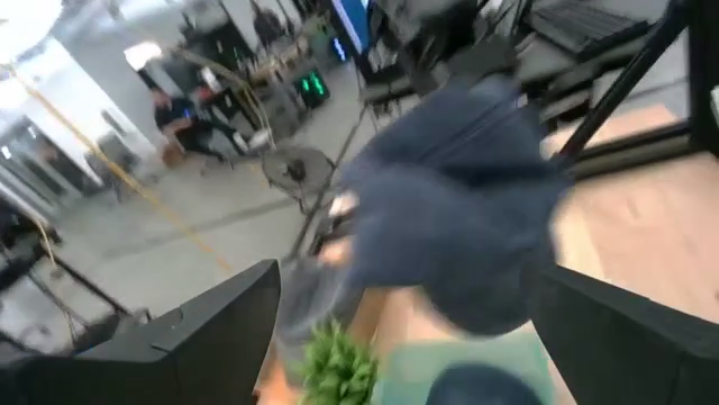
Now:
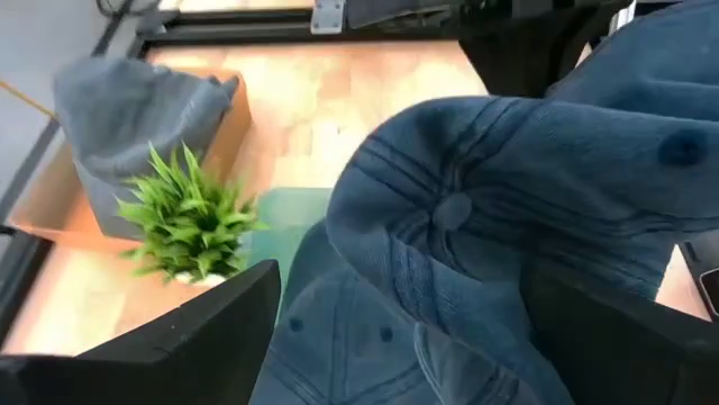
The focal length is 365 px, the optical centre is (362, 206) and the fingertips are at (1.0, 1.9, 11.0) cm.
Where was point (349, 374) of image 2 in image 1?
out of view
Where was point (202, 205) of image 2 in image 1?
[341, 361]
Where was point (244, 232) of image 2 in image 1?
[372, 383]
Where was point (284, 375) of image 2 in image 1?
out of view
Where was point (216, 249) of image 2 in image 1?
[351, 396]
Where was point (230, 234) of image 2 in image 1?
[361, 385]
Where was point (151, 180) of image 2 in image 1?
[313, 343]
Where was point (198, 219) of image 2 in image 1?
[339, 372]
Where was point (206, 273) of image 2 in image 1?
out of view
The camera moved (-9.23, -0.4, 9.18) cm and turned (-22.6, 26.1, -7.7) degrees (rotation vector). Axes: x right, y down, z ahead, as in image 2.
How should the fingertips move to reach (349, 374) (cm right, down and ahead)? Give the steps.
Same point in image 1: out of view, so can't triangulate
Depth by eye ≈ 25.8 cm
Right of the camera = (x − centre x) × depth ÷ focal length = (349 − 362) × 25.8 ÷ 365 = -0.9 cm
Down from the camera = (y − centre y) × depth ÷ focal length = (374 − 206) × 25.8 ÷ 365 = 11.9 cm
From the fingertips = (right, down, depth) − fingertips = (-0.9, 11.9, 25.8) − (1.0, 1.9, 11.0) = (-1.9, 10.0, 14.8) cm
Would closing now pinch that exact spot? no
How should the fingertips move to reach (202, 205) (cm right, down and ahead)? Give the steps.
Same point in image 1: (341, 361)
Lens distortion: small
Without the rotation = (341, 361) rotated by (22.6, -26.1, 7.7) degrees = (152, 201)
Parallax in x = 152 − 202 = -50 px
Pixels from centre = 152 − 362 = -210 px
Depth = (focal length × move right − pixels from centre × move ahead) ÷ parallax = (365 × (-9.23) − (-210) × 9.18) ÷ (-50) = (-3368.95 − (-1927.8)) ÷ (-50) = -1441.15 ÷ (-50) = 28.8 cm
Right of the camera = (x − centre x) × depth ÷ focal length = (202 − 362) × 28.8 ÷ 365 = -12.6 cm
Down from the camera = (y − centre y) × depth ÷ focal length = (205 − 206) × 28.8 ÷ 365 = -0.1 cm
From the fingertips = (right, down, depth) − fingertips = (-12.6, -0.1, 28.8) − (1.0, 1.9, 11.0) = (-13.6, -2.0, 17.8) cm
Would closing now pinch that exact spot? no
